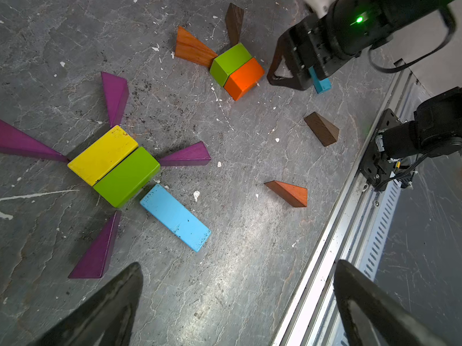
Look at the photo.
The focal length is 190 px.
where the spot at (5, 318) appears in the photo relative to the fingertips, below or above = below
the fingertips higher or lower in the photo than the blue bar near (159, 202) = lower
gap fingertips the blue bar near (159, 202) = 15.6 cm
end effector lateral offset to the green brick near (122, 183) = left 11.9 cm
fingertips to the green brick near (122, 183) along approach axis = 10.8 cm
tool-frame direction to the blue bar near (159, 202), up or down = down
